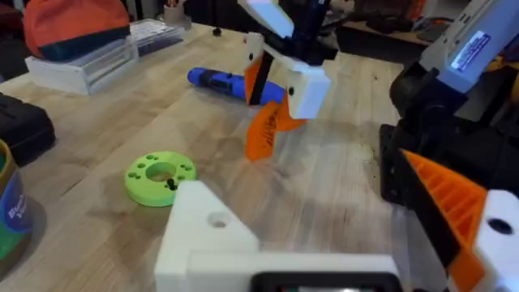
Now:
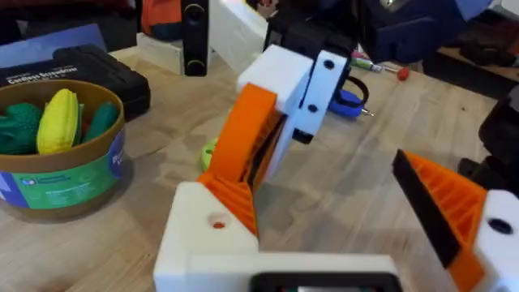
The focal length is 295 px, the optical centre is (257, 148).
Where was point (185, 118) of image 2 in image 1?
[101, 143]
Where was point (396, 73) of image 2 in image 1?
hidden
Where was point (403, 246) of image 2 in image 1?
[343, 220]
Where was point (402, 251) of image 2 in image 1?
[343, 225]
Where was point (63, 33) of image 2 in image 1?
out of view
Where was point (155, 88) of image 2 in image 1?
[60, 116]
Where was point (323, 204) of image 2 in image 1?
[263, 200]
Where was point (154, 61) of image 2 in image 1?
[54, 85]
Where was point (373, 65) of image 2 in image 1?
hidden
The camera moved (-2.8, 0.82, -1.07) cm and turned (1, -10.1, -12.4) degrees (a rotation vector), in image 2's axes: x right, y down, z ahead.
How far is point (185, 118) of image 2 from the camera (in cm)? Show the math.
Same point in image 1: (101, 143)
Lens distortion: small
Corrected for the turn = (101, 143) rotated by (-1, 10.1, 12.4) degrees = (166, 123)
Disparity in x = 166 - 185 = -19 px
Pixels from centre = 166 - 257 = -91 px
Depth = (focal length * move right - pixels from centre * move ahead) / disparity = (295 * (-2.8) - (-91) * (-1.07)) / (-19) = (-826 - 97.37) / (-19) = -923.37 / (-19) = 48.6 cm
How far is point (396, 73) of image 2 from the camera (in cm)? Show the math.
Same point in image 1: hidden, so can't triangulate
Estimated depth ≈ 81.2 cm
